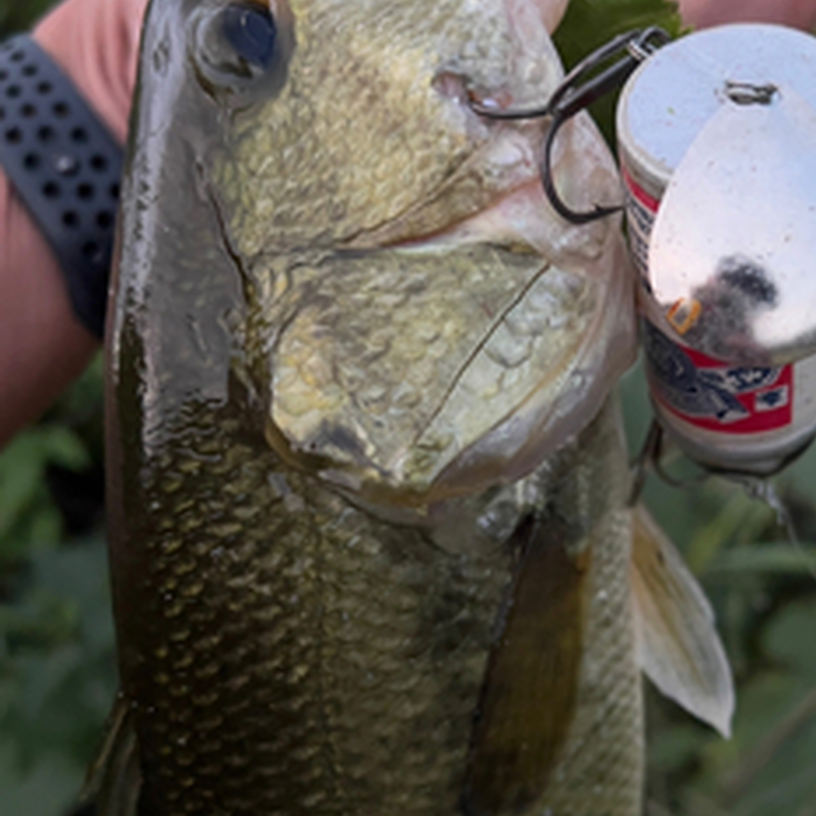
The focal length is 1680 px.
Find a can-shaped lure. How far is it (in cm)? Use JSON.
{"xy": [744, 236], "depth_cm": 20.9}
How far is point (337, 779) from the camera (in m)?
0.27
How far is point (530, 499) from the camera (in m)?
0.26
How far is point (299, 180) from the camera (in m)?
0.25
